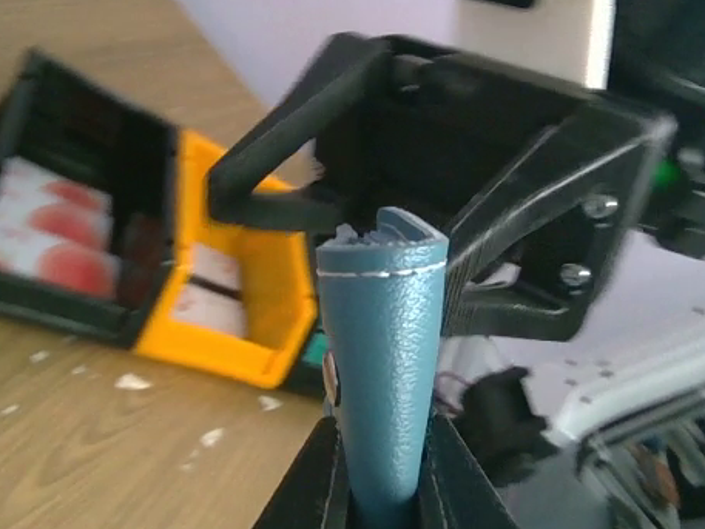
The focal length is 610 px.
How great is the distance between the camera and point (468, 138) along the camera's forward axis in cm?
18.3

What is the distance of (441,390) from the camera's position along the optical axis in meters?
0.698

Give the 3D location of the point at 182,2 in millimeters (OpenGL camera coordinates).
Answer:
(-224, 347, -793)

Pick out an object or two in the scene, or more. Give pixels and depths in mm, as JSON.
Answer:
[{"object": "black bin", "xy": [76, 107], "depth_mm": 448}, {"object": "holder", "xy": [381, 353], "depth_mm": 73}]

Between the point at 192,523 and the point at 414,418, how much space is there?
38.0 centimetres

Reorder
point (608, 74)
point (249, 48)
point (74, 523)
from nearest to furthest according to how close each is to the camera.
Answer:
point (608, 74) → point (74, 523) → point (249, 48)

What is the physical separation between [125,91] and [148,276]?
0.864ft

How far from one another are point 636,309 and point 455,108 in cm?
67.2

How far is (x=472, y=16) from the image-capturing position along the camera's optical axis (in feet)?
0.596

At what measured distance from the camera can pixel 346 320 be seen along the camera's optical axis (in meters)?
0.073

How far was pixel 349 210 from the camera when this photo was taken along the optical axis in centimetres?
20.8

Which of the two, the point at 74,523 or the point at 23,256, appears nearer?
the point at 74,523

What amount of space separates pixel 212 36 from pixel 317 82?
697mm

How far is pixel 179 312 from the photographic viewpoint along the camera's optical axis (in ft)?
1.575

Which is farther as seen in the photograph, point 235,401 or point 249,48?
point 249,48

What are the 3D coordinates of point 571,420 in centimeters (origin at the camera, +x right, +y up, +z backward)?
(17.8, -12.6, -48.6)

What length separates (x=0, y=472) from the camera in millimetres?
343

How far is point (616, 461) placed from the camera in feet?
3.170
